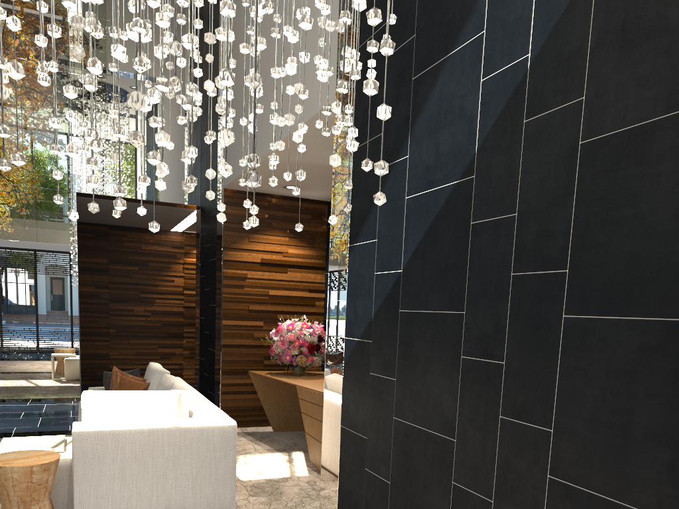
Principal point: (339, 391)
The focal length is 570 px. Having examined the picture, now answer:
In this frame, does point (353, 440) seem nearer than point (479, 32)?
No

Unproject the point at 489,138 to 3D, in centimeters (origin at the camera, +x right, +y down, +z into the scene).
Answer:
(59, -100, 227)

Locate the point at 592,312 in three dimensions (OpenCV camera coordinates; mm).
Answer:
(807, -253, 1824)

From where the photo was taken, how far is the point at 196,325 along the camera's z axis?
26.8 ft

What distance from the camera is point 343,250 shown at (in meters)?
3.55

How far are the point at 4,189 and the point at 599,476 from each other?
6528 mm

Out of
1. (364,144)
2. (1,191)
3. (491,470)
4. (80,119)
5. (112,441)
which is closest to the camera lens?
(491,470)

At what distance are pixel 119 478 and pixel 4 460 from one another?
0.65 metres

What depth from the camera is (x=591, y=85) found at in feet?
5.94

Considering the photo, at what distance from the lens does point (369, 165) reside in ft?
5.53

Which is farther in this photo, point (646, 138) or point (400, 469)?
point (400, 469)

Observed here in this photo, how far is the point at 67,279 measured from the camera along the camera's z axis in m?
7.22

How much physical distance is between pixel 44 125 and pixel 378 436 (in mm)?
5428

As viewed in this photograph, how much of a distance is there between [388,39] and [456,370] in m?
1.29

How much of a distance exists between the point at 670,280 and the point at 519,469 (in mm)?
856

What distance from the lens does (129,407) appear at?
3831 mm

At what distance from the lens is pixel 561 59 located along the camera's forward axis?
1922 millimetres

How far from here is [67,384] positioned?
739 cm

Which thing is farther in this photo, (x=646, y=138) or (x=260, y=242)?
(x=260, y=242)

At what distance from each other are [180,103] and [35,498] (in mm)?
2338

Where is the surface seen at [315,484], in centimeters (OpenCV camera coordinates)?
(-20, 79, 483)

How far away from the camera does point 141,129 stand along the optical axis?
2.29 meters

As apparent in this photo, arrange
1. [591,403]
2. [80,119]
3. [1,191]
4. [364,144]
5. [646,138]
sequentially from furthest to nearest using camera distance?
[80,119] → [1,191] → [364,144] → [591,403] → [646,138]
